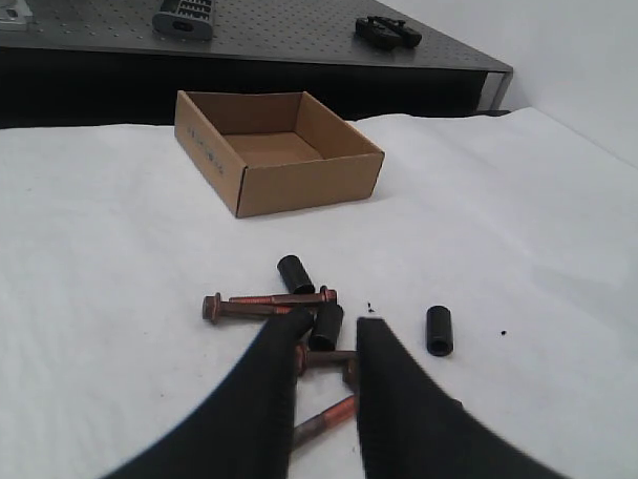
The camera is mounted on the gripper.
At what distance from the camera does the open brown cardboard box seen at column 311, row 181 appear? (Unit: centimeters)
44.9 centimeters.
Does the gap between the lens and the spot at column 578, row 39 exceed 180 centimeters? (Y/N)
N.
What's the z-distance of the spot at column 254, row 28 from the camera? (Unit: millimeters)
708 millimeters.
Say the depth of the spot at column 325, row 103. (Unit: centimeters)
70.6 centimeters.
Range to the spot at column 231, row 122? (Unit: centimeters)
53.9 centimeters.
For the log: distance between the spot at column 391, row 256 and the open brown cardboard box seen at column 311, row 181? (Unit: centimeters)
9.5 centimeters.
